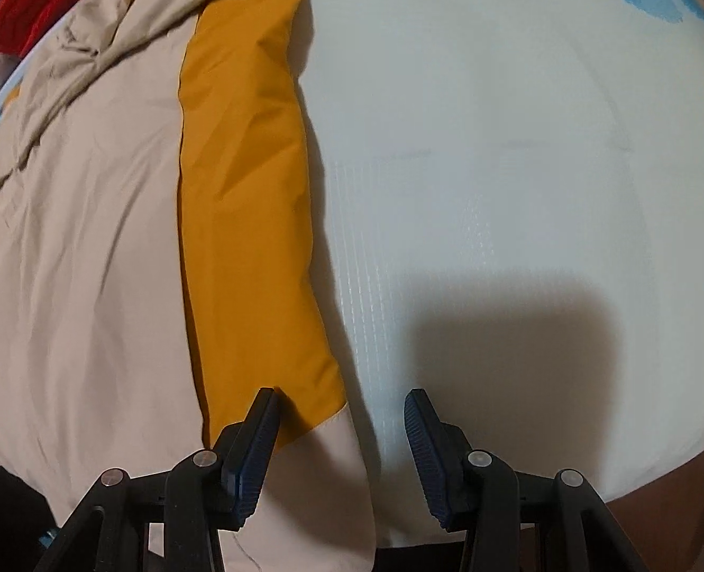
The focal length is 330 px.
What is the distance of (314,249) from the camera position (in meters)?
0.124

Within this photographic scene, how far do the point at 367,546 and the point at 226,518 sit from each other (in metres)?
0.074

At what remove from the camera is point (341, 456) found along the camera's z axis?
0.106 meters

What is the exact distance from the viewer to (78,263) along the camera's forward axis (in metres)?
0.137

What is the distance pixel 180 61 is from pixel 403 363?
226mm

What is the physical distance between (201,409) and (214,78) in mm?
164

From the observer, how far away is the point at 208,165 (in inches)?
5.11

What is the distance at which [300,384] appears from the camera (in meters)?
0.109

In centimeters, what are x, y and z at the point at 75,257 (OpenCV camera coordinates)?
(-15.8, -2.0, 13.8)

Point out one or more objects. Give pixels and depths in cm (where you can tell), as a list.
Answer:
- bed (523,163): 11.5 cm
- red bedding (26,10)

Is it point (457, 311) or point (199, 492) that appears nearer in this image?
point (199, 492)

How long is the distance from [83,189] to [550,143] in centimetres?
25.4

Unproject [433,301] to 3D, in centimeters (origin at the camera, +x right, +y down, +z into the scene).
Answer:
(2.9, 0.5, 11.4)

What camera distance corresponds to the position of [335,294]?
0.395 feet

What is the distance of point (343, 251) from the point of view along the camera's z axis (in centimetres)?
12.1

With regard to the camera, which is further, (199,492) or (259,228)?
(259,228)

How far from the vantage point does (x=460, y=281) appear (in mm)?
114
